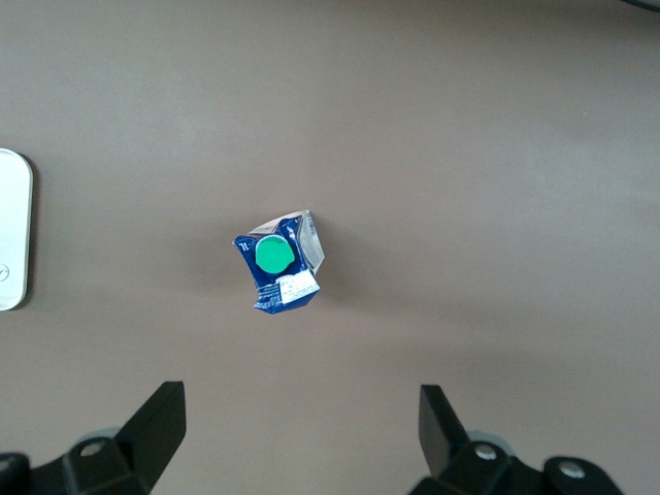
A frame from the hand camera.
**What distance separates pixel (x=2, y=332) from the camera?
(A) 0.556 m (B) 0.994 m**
A

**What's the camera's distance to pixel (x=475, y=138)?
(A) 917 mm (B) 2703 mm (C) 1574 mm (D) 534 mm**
D

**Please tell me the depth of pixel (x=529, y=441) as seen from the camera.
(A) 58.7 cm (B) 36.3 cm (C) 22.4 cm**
A

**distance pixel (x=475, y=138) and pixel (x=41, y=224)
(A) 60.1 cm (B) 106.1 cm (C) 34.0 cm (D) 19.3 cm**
A

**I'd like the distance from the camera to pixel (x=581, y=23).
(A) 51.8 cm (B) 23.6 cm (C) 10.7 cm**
A

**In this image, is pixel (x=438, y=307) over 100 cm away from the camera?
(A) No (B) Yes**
A

